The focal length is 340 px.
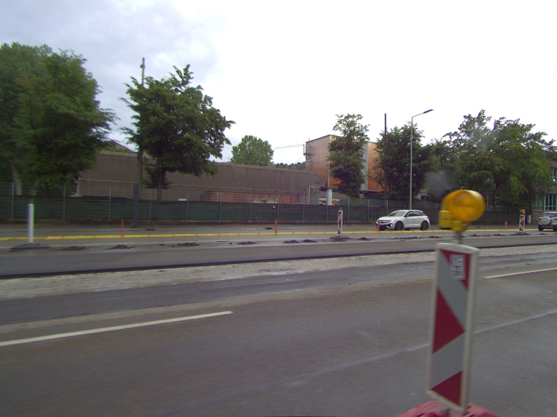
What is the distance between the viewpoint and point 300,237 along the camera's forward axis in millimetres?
14952

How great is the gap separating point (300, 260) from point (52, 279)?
5603 millimetres

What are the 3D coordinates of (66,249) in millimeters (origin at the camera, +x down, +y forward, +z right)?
(1108, 10123, -5951)

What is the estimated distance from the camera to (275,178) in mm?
51535

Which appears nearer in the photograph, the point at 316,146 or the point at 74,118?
the point at 74,118

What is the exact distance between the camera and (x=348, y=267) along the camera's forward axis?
8595 mm

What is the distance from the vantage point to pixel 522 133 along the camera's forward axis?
43.9 m

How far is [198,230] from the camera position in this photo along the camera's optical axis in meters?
19.3

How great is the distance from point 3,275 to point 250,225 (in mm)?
17376

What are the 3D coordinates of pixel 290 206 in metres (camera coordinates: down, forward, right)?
(-0.14, 29.90, 1.13)

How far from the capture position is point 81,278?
24.0ft

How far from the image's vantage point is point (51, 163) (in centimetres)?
2195

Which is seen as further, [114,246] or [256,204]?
[256,204]

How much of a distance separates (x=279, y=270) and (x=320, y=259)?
1.99m

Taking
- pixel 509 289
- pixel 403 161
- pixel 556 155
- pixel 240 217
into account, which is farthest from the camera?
pixel 556 155

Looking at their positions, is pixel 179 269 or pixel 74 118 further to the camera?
pixel 74 118

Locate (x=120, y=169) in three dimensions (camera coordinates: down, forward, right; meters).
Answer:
(-4.45, 42.44, -18.79)

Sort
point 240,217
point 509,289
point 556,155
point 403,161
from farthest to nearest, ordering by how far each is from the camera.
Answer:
1. point 556,155
2. point 403,161
3. point 240,217
4. point 509,289

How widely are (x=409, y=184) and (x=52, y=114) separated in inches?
1206

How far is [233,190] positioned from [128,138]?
62.9 ft

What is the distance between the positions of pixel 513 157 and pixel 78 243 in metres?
49.6

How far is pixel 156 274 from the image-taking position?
25.1 ft

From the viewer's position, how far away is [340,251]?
35.3 feet
